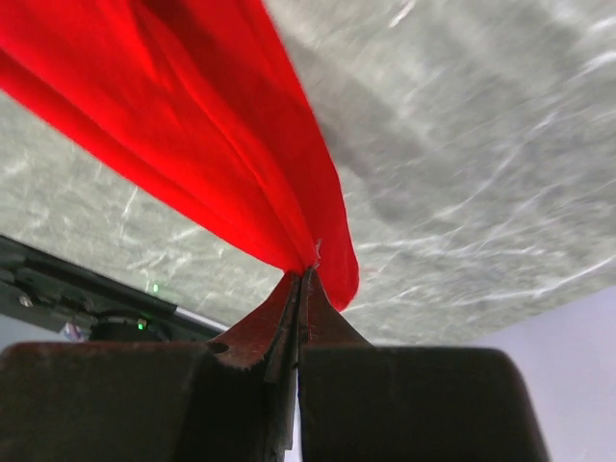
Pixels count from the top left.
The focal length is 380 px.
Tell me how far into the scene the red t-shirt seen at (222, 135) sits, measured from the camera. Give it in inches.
7.2 in.
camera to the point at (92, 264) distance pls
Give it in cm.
29.1 cm.
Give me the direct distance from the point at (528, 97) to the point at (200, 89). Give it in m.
0.152 m.
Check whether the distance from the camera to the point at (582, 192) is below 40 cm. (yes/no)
Yes.
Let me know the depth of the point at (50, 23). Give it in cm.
15.7 cm.
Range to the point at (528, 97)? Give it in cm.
17.6 cm.
